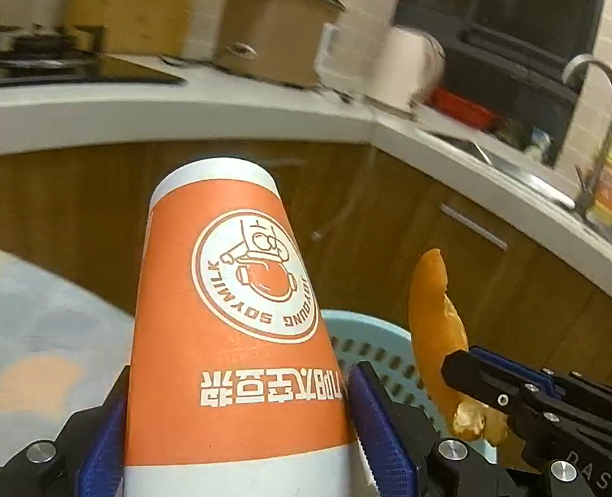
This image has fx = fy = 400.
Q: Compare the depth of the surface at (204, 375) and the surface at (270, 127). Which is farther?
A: The surface at (270, 127), I'd say.
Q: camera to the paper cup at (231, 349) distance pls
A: Its depth is about 94mm.
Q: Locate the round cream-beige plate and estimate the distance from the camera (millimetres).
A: I can't spot any round cream-beige plate.
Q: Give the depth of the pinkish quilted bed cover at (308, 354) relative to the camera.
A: I can't tell, because I don't see any pinkish quilted bed cover.
